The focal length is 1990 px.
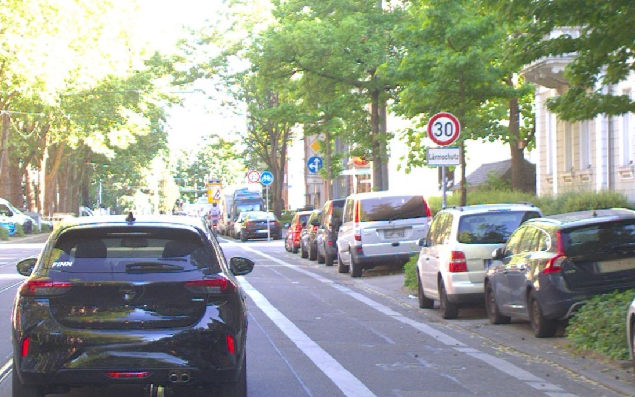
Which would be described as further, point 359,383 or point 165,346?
point 359,383

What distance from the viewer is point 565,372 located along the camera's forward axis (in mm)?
19832

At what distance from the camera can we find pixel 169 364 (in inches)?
531

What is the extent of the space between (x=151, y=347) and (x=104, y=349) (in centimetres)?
33

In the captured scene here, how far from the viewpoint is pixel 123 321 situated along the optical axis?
13583 mm

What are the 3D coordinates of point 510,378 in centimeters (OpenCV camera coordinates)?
(184, 170, 1893)

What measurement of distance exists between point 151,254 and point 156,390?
984mm

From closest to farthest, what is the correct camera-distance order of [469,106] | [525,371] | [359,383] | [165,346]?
[165,346] < [359,383] < [525,371] < [469,106]

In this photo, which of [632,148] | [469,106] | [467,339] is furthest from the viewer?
[632,148]

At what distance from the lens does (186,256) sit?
1379 cm

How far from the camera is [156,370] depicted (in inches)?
529

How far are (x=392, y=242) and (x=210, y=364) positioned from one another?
100ft

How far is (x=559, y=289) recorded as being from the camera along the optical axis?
23930 mm

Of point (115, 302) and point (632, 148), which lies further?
point (632, 148)

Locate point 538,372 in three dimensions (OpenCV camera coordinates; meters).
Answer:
(2.21, 1.72, 19.84)

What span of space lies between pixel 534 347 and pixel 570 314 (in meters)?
0.91

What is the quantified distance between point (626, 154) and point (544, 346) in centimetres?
2625

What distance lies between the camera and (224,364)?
44.5 feet

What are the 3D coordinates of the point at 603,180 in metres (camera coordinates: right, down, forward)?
(7.37, -0.45, 51.10)

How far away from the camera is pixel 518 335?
25260 mm

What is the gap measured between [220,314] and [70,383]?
1123 mm

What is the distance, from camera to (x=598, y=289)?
77.6ft

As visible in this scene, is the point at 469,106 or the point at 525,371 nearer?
the point at 525,371
